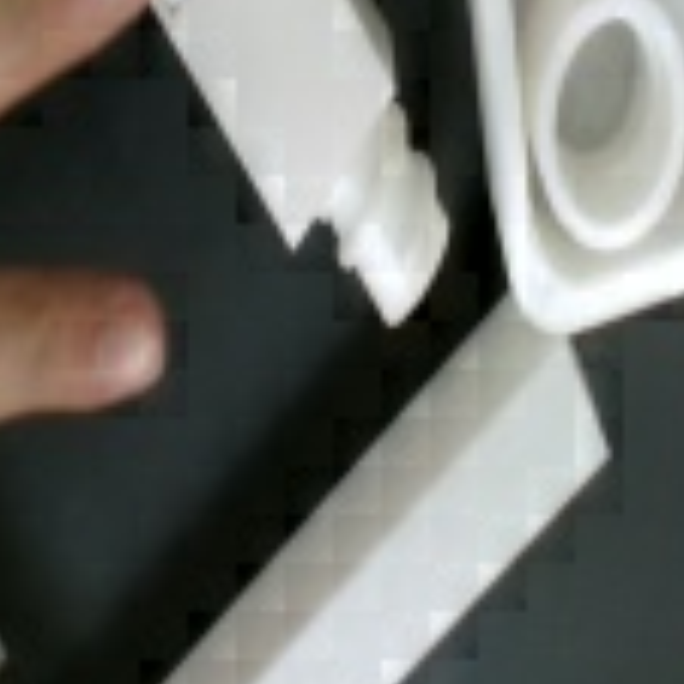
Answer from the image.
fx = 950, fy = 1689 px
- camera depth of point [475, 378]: 0.23m
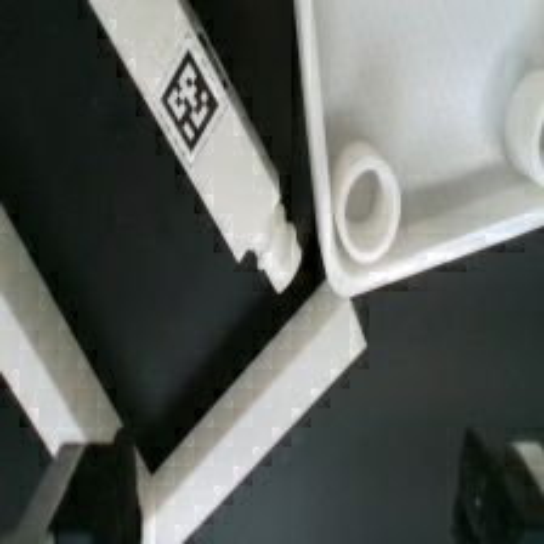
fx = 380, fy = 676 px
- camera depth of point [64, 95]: 0.21m
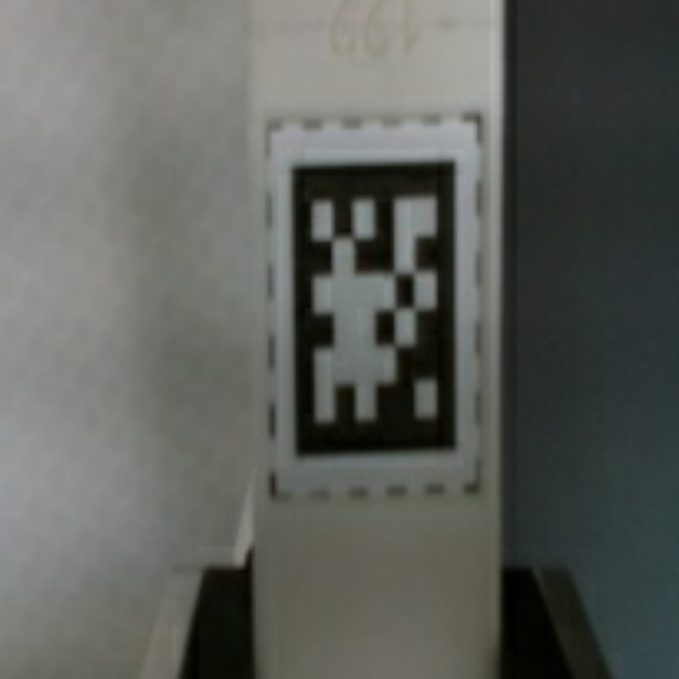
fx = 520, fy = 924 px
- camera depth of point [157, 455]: 0.15m
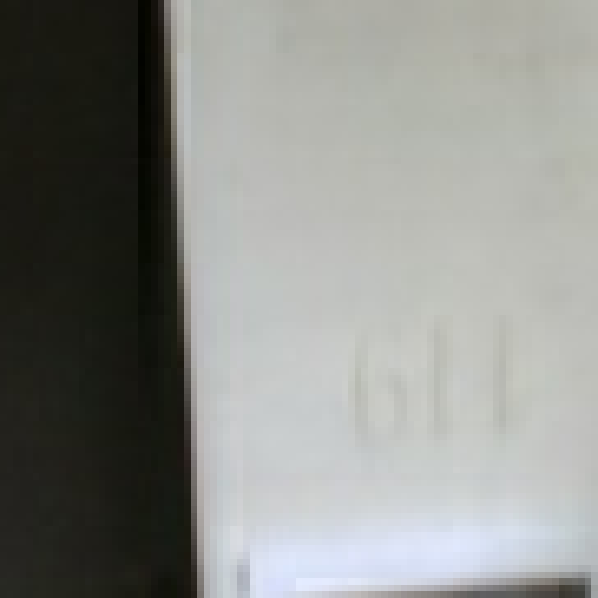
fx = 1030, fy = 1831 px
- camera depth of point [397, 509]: 0.06m
